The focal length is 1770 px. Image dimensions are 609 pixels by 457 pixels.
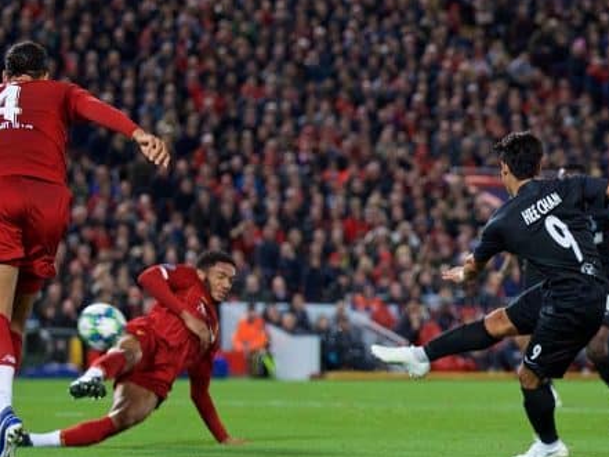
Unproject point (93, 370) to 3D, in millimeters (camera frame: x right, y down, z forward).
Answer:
(-1471, 991, 12314)

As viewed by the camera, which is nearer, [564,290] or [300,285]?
[564,290]

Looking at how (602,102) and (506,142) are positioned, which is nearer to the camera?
(506,142)

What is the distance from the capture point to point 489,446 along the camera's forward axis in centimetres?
1378

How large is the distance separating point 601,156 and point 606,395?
14.9 m

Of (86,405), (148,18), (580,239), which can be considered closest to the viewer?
(580,239)

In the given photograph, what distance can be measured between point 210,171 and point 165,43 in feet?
10.6

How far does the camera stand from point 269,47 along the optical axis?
121ft

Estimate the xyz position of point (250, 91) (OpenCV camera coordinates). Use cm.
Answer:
(-107, -271, 3509)

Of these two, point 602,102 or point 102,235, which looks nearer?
point 102,235

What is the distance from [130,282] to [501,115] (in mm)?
11403

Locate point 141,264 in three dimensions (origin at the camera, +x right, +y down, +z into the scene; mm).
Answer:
(-2807, 619, 30466)

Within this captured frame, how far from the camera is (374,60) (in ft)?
124

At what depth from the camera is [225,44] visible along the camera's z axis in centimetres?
3607

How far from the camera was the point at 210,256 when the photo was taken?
14.3 m

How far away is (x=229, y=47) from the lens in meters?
36.1

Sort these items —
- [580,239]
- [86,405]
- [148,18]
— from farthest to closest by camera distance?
[148,18] > [86,405] > [580,239]

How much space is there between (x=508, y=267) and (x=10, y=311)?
9.37 m

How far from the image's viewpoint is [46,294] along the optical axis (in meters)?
29.8

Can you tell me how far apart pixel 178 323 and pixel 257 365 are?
1672 centimetres

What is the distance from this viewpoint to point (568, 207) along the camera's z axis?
12030 mm

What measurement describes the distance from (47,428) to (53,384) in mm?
10379

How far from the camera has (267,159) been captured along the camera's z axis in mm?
33859
